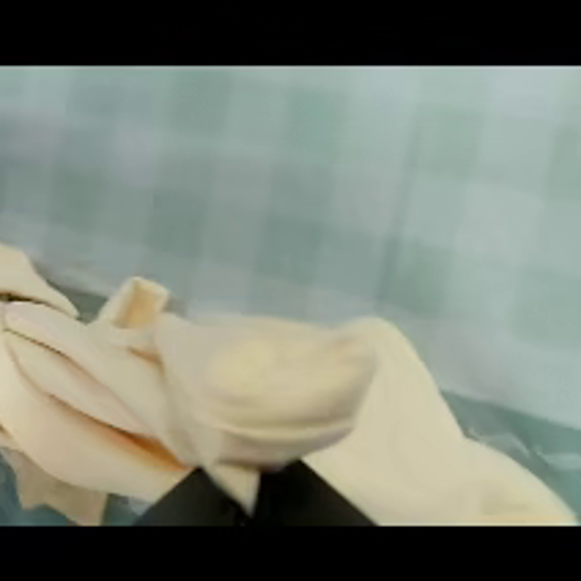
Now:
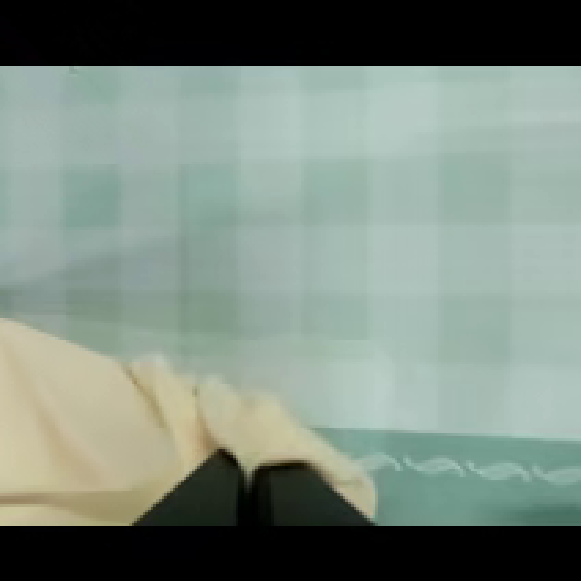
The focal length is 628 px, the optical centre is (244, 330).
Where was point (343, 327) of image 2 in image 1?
[547, 311]
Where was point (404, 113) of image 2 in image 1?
out of view
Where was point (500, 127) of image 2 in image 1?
out of view
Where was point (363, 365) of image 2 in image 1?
[559, 356]
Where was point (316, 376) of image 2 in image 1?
[503, 356]
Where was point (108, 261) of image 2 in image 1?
[305, 192]
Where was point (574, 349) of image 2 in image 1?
out of view
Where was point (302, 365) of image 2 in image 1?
[491, 342]
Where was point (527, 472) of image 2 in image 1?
out of view
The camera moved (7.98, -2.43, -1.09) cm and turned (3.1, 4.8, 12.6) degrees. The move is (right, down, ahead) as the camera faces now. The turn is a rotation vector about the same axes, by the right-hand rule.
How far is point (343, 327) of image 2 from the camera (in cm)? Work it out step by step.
In image 1: (547, 311)
Lens distortion: small
Corrected for the turn = (547, 311) rotated by (-3.1, -4.8, -12.6) degrees = (477, 287)
Shift in x = 477 - 343 = 134 px
Pixels from centre = 477 - 244 = 233 px
Depth = (focal length * move right - pixels from centre * move ahead) / shift = (628 * 7.98 - 233 * (-1.09)) / 134 = (5011.44 - (-253.97)) / 134 = 5265.41 / 134 = 39.3 cm
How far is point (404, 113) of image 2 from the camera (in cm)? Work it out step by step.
In image 1: out of view, so can't triangulate
Depth by eye: about 38.3 cm
